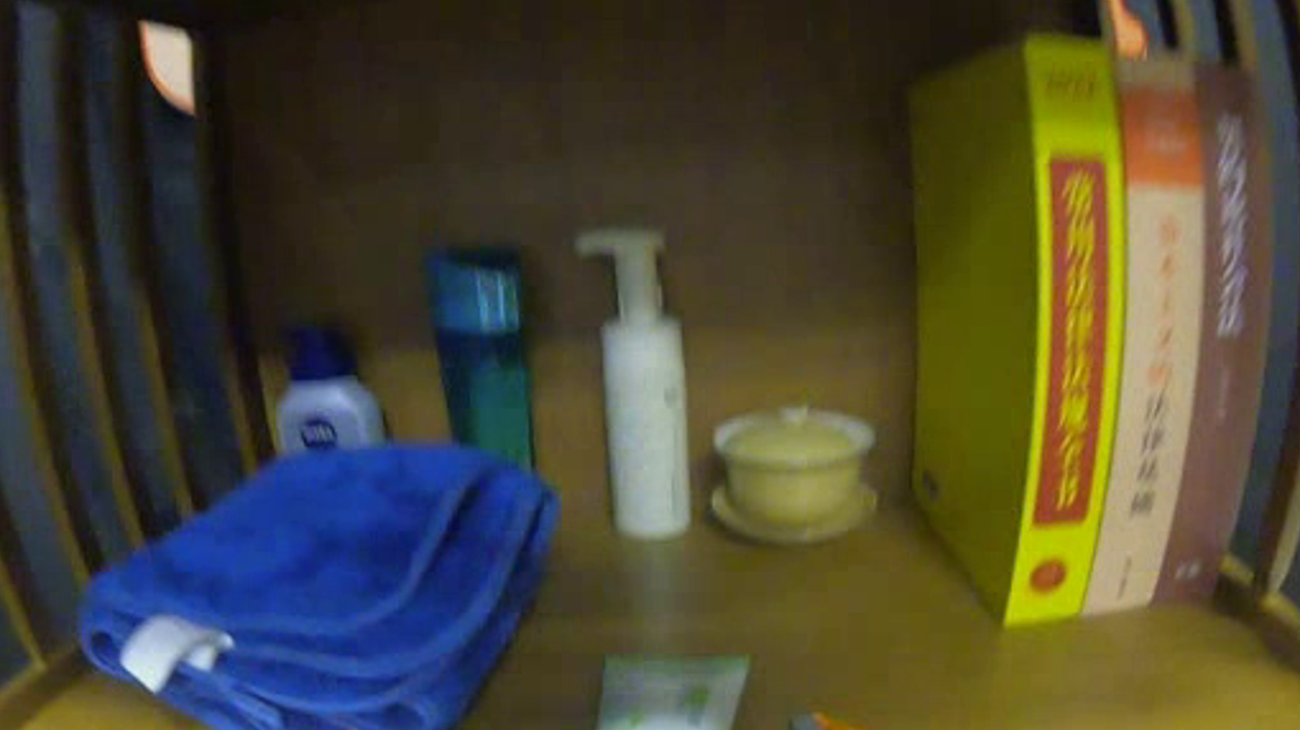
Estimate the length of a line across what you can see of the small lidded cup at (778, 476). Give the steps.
Real size ≈ 8.0 cm
Opposite edges: (718, 476), (867, 476)
Size in pixels = 867 - 718 = 149 px
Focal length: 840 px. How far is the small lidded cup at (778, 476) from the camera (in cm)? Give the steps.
Distance from the camera = focal length · real size / size in pixels = 840 · 8.0 / 149 = 45.1 cm
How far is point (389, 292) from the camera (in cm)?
49.6
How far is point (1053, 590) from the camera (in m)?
0.321
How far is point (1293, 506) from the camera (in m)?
0.258
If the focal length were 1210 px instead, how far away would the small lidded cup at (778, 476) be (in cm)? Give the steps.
Distance from the camera = focal length · real size / size in pixels = 1210 · 8.0 / 149 = 65.0 cm
